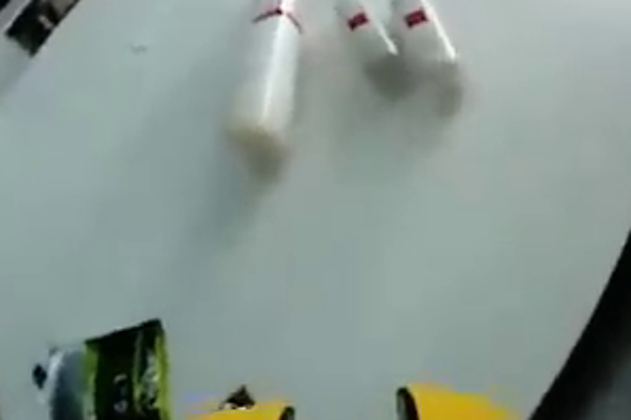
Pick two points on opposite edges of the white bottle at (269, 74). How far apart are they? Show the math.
True size ~ 3.9 cm
Opposite edges: (243, 71), (296, 79)
Size in pixels = sqrt((296 - 243)**2 + (79 - 71)**2) = 54 px
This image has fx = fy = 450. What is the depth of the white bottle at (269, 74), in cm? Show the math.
Depth = focal length * true size / size in pixels = 450 * 3.9 / 54 = 32.5 cm
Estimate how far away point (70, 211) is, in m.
0.43
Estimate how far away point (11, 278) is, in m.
0.44
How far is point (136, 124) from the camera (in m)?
0.44
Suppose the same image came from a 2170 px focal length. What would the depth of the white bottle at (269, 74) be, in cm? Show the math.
Depth = focal length * true size / size in pixels = 2170 * 3.9 / 54 = 156.7 cm
